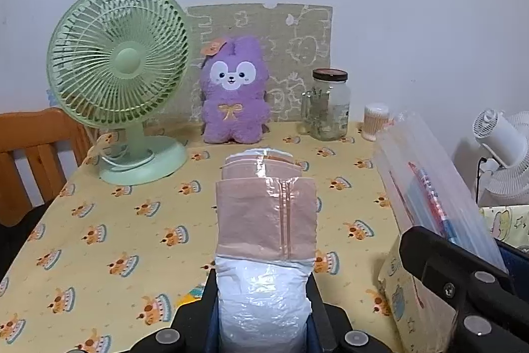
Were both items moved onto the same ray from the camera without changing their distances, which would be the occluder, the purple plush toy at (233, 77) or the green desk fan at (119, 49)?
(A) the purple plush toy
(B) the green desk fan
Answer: (B) the green desk fan
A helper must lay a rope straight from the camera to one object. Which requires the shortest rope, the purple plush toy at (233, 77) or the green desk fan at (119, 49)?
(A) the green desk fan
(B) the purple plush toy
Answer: (A) the green desk fan
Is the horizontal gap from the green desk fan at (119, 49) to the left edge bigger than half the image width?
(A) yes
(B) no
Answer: (B) no
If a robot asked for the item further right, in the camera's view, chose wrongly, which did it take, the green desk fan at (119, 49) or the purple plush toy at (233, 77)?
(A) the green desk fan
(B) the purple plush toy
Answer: (A) the green desk fan
